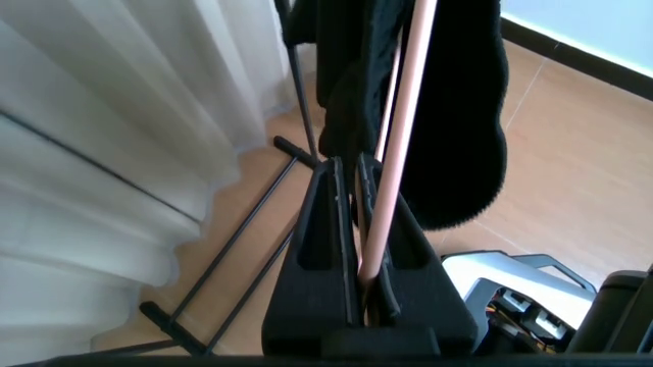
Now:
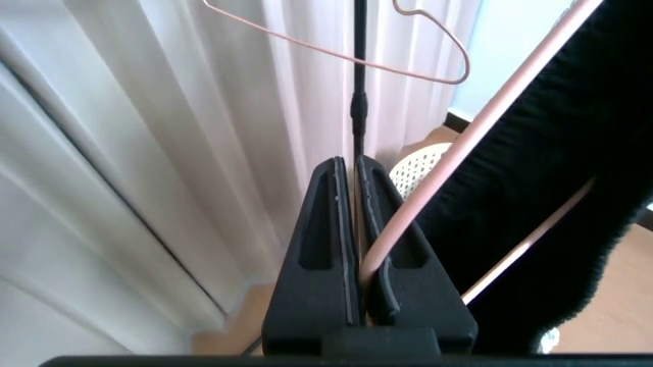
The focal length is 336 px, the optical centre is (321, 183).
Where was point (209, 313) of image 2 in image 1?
[181, 224]
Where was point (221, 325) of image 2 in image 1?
[198, 232]
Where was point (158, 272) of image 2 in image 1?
[112, 199]
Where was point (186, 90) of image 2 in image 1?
out of view
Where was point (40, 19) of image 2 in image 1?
out of view
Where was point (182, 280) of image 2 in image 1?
[140, 201]
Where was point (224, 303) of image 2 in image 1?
[194, 212]
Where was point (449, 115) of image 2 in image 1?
out of view
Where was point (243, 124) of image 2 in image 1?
[150, 19]
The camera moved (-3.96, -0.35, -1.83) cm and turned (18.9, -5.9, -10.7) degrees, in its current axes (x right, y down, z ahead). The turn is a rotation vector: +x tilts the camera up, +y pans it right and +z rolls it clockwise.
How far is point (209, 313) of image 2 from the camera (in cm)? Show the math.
Same point in image 1: (181, 224)
Lens distortion: small
With the camera's turn undone = (181, 224) rotated by (-18.9, 5.9, 10.7) degrees = (194, 315)
Shift in x = 194 − 209 = -15 px
Pixels from centre = 194 − 321 = -127 px
Depth = (focal length × move right − pixels from centre × move ahead) ÷ shift = (336 × (-3.96) − (-127) × (-1.83)) ÷ (-15) = (-1330.56 − 232.41) ÷ (-15) = -1562.97 ÷ (-15) = 104.2 cm
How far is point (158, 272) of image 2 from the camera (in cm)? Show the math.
Same point in image 1: (112, 199)
Lens distortion: small
With the camera's turn undone = (112, 199) rotated by (-18.9, 5.9, 10.7) degrees = (138, 274)
Shift in x = 138 − 158 = -20 px
Pixels from centre = 138 − 321 = -183 px
Depth = (focal length × move right − pixels from centre × move ahead) ÷ shift = (336 × (-3.96) − (-183) × (-1.83)) ÷ (-20) = (-1330.56 − 334.89) ÷ (-20) = -1665.45 ÷ (-20) = 83.3 cm
